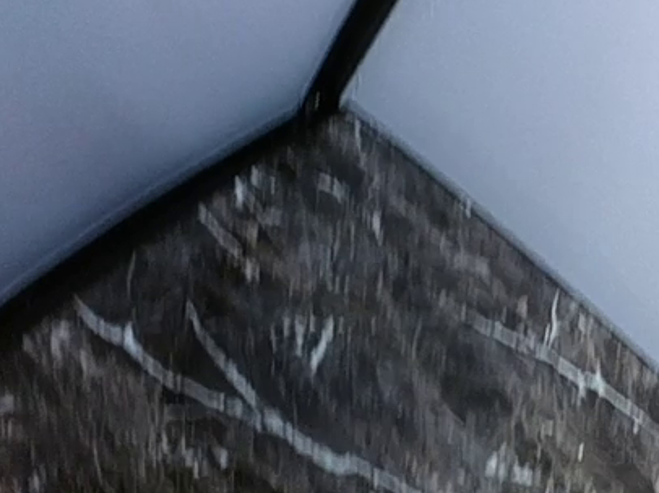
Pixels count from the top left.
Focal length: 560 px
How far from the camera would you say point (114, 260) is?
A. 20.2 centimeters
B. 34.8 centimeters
B
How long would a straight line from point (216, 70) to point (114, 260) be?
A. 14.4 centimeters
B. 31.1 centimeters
A
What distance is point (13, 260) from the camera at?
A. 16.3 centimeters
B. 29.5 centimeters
B
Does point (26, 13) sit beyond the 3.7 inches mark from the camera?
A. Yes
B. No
A
